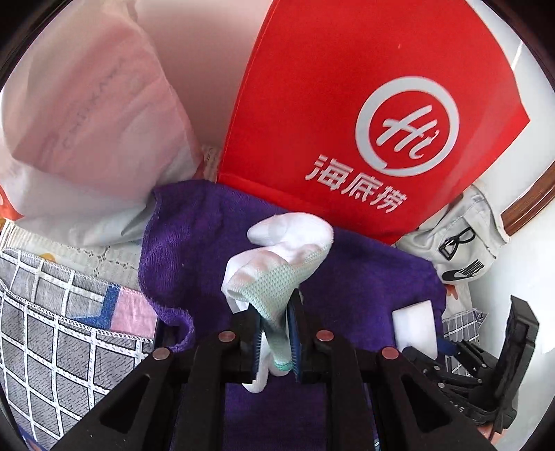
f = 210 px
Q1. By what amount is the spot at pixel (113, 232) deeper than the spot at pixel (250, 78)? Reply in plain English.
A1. Taking the spot at pixel (250, 78) as the reference, the spot at pixel (113, 232) is farther away by 27 mm.

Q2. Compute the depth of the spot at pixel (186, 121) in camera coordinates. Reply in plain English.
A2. The camera sees the spot at pixel (186, 121) at a depth of 130 mm.

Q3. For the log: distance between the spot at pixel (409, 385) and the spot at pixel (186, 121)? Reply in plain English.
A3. Between the spot at pixel (409, 385) and the spot at pixel (186, 121), the distance is 194 mm.

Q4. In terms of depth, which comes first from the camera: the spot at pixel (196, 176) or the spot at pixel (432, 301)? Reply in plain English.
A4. From the camera's viewpoint, the closer of the spot at pixel (196, 176) and the spot at pixel (432, 301) is the spot at pixel (196, 176).

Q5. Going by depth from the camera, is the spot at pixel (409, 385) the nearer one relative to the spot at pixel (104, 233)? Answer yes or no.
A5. Yes.

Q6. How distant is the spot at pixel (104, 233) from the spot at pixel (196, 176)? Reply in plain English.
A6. In the real scene, the spot at pixel (196, 176) and the spot at pixel (104, 233) are separated by 94 mm, point to point.

